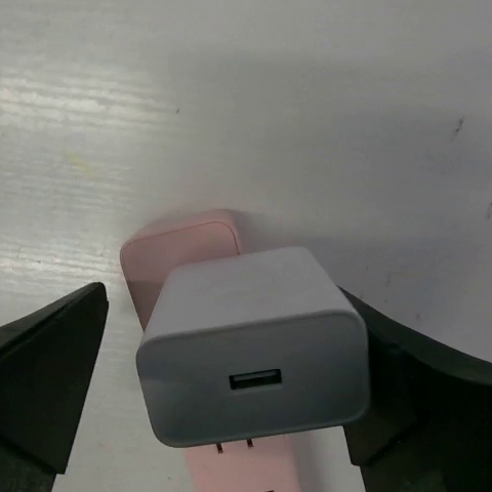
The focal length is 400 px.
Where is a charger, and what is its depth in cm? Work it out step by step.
Pixel: (252, 351)
Edge pixels: (136, 363), (365, 328)
Span in pixels = √((365 − 136)² + (363 − 328)²) = 232 px
True span ≈ 5.3 cm
Depth = focal length × true span / span in pixels = 400 × 5.3 / 232 = 9.1 cm
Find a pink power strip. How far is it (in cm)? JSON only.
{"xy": [256, 465], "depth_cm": 16.8}
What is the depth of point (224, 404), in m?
0.10
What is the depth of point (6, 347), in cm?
8.8
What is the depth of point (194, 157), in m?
0.16
